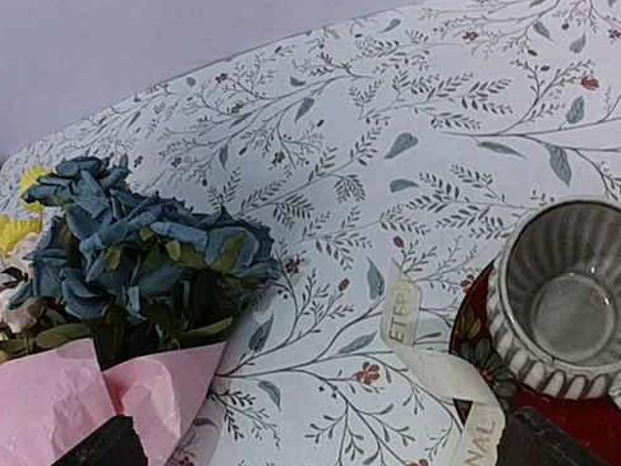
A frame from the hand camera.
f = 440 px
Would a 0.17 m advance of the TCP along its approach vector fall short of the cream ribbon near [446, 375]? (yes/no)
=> No.
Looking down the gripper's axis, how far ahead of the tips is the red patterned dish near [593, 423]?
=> 0.060 m.
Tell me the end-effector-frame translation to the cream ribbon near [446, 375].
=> 0.071 m to the right, 0.085 m down, 0.102 m forward.
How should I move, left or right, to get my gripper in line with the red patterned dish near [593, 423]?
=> Right.
